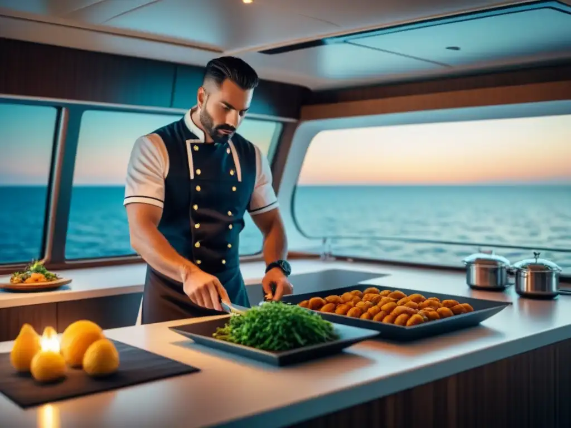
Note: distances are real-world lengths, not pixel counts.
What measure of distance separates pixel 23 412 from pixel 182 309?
1330 mm

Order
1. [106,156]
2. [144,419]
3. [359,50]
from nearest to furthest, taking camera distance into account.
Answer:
[144,419] → [359,50] → [106,156]

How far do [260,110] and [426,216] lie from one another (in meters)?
27.7

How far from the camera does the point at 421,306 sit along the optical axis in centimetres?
218

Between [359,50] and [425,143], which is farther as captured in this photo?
[425,143]

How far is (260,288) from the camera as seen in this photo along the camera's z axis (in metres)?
4.14

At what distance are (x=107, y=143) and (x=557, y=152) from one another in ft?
46.9

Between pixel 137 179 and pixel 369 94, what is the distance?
87.1 inches

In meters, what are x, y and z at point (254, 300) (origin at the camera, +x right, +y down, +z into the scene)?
(-0.19, 0.52, 4.17)

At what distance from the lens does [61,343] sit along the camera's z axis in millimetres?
1761

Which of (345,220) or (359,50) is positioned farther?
(345,220)

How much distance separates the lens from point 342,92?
4.48m

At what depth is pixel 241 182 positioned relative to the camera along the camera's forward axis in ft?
9.09

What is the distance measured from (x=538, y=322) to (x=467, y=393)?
62 centimetres

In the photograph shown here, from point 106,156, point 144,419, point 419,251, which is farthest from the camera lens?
point 419,251

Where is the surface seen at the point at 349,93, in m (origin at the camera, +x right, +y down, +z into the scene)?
(0.41, -0.77, 4.44)

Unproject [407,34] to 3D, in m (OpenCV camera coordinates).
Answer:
(0.52, -0.77, 2.97)

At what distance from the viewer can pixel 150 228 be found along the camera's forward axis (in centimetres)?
241

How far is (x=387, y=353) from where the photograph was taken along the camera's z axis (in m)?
1.85

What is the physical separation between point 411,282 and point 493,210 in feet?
94.8

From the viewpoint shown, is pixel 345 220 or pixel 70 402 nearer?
pixel 70 402

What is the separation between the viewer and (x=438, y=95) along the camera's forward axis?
13.1ft

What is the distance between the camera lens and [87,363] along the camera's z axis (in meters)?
1.55
